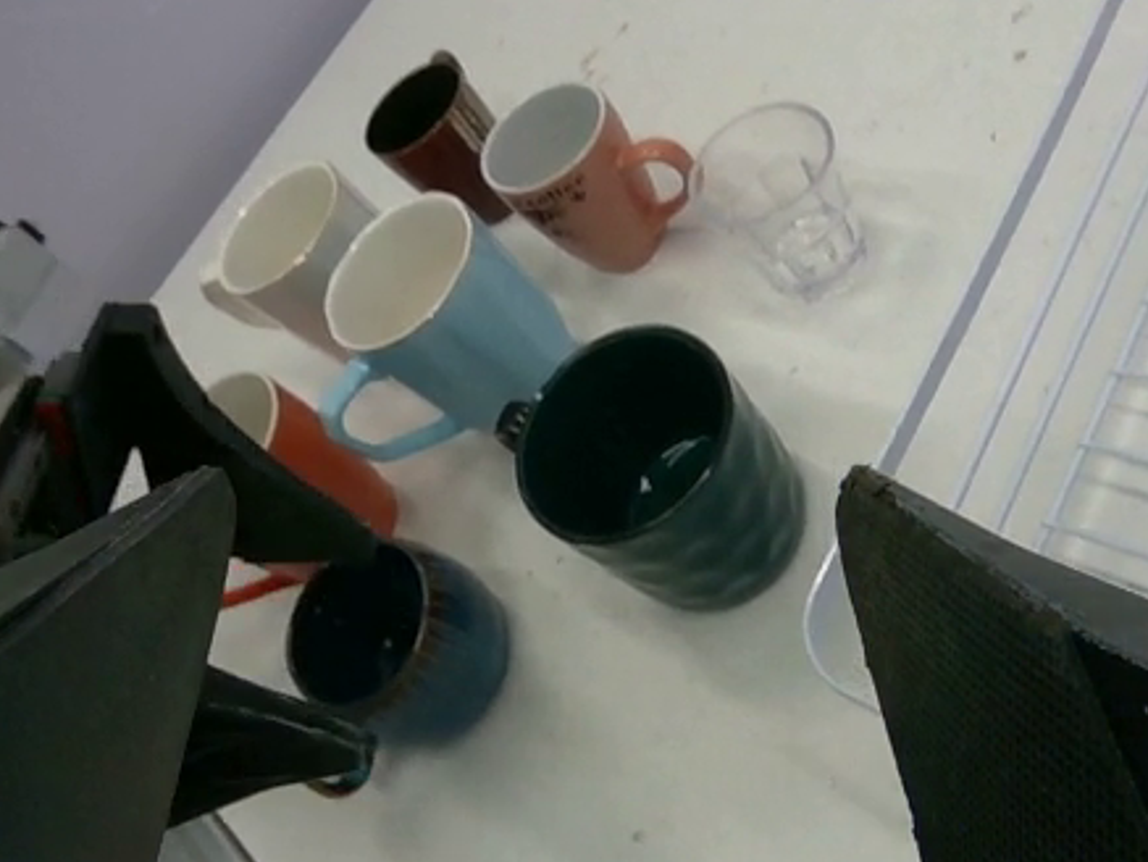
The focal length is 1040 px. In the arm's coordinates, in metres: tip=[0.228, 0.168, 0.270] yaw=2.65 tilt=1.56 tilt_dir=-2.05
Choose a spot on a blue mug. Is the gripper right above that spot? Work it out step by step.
Blue mug: pixel (474, 316)
Going straight down, the gripper lands at: (985, 831)
Gap right in the image ≈ -0.135 m
Gap up in the image ≈ 0.199 m
Image right, in the arm's axes = (cos(yaw), sin(yaw)) = (cos(2.65), sin(2.65)) = (-0.882, 0.472)
Image up, in the arm's axes = (-sin(yaw), cos(yaw)) = (-0.472, -0.882)
Move = gap right · image right + gap up · image up = -0.135 · (-0.882, 0.472) + 0.199 · (-0.472, -0.882) = (0.025, -0.239) m
Goal = tip + move = (0.228, 0.168) + (0.025, -0.239) = (0.253, -0.071) m
Distance to move = √(0.025² + (-0.239)²) = 0.240 m
Lined up (within 0.02 m)? 0.240 ≥ 0.02, so no
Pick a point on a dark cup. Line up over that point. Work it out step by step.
Dark cup: pixel (655, 469)
Going straight down, the gripper lands at: (985, 831)
Gap right in the image ≈ -0.096 m
Gap up in the image ≈ 0.154 m
Image right, in the arm's axes = (cos(yaw), sin(yaw)) = (cos(2.65), sin(2.65)) = (-0.882, 0.472)
Image up, in the arm's axes = (-sin(yaw), cos(yaw)) = (-0.472, -0.882)
Move = gap right · image right + gap up · image up = -0.096 · (-0.882, 0.472) + 0.154 · (-0.472, -0.882) = (0.012, -0.181) m
Goal = tip + move = (0.228, 0.168) + (0.012, -0.181) = (0.240, -0.013) m
Distance to move = √(0.012² + (-0.181)²) = 0.181 m
Lined up already (within 0.02 m)? 0.181 ≥ 0.02, so no
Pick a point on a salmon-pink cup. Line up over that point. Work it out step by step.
Salmon-pink cup: pixel (560, 158)
Going straight down, the gripper lands at: (985, 831)
Gap right in the image ≈ -0.109 m
Gap up in the image ≈ 0.309 m
Image right, in the arm's axes = (cos(yaw), sin(yaw)) = (cos(2.65), sin(2.65)) = (-0.882, 0.472)
Image up, in the arm's axes = (-sin(yaw), cos(yaw)) = (-0.472, -0.882)
Move = gap right · image right + gap up · image up = -0.109 · (-0.882, 0.472) + 0.309 · (-0.472, -0.882) = (-0.050, -0.324) m
Goal = tip + move = (0.228, 0.168) + (-0.050, -0.324) = (0.178, -0.156) m
Distance to move = √((-0.050)² + (-0.324)²) = 0.328 m
Lined up already (within 0.02 m)? 0.328 ≥ 0.02, so no
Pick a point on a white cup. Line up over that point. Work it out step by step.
White cup: pixel (292, 232)
Going straight down, the gripper lands at: (985, 831)
Gap right in the image ≈ -0.250 m
Gap up in the image ≈ 0.300 m
Image right, in the arm's axes = (cos(yaw), sin(yaw)) = (cos(2.65), sin(2.65)) = (-0.882, 0.472)
Image up, in the arm's axes = (-sin(yaw), cos(yaw)) = (-0.472, -0.882)
Move = gap right · image right + gap up · image up = -0.250 · (-0.882, 0.472) + 0.300 · (-0.472, -0.882) = (0.079, -0.383) m
Goal = tip + move = (0.228, 0.168) + (0.079, -0.383) = (0.307, -0.215) m
Distance to move = √(0.079² + (-0.383)²) = 0.391 m
Lined up already (within 0.02 m)? 0.391 ≥ 0.02, so no
